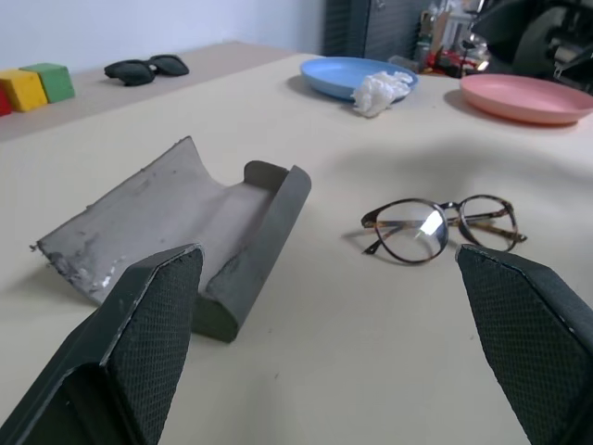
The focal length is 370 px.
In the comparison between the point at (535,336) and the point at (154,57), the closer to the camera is the point at (535,336).
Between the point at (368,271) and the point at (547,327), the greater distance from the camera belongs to the point at (368,271).
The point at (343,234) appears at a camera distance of 271 mm.
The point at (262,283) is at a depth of 214 mm.
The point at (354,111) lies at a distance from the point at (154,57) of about 350 mm.
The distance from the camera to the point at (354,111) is 503 mm.
